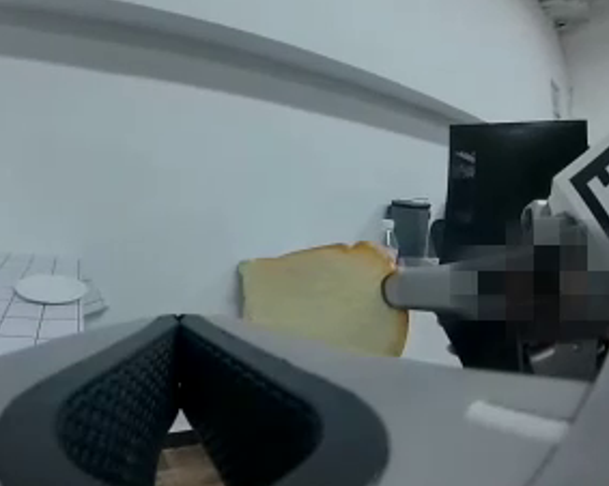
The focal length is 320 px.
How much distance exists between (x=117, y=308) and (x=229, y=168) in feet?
1.885

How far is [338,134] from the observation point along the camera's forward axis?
129.6 centimetres

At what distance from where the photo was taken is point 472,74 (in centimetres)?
167.8

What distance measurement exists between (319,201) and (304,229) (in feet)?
0.409

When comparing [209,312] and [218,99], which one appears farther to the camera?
[209,312]

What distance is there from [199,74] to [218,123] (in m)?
0.173

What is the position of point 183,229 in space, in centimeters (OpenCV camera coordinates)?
(-36.8, -3.5, 97.1)

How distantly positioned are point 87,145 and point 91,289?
1.396 feet

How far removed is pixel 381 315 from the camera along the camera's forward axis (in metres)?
0.255

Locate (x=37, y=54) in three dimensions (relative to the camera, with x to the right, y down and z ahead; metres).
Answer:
(-0.692, -0.493, 0.567)

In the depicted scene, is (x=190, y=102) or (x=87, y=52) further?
(x=190, y=102)

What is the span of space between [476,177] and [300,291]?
29.77 inches

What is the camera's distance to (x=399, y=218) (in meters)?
1.527

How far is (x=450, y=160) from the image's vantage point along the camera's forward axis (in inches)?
34.60

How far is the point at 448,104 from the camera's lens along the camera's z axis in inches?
60.19

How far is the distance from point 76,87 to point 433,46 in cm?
154.7

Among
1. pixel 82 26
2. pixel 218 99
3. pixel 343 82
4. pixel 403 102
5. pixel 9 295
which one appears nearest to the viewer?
pixel 9 295

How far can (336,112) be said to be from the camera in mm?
1271

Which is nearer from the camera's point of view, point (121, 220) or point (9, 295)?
point (9, 295)

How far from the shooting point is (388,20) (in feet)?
3.889

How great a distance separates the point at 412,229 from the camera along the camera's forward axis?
58.48 inches

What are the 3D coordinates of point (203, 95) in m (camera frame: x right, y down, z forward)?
(-0.297, -0.458, 0.908)

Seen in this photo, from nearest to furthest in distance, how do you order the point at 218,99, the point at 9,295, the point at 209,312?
the point at 9,295
the point at 218,99
the point at 209,312
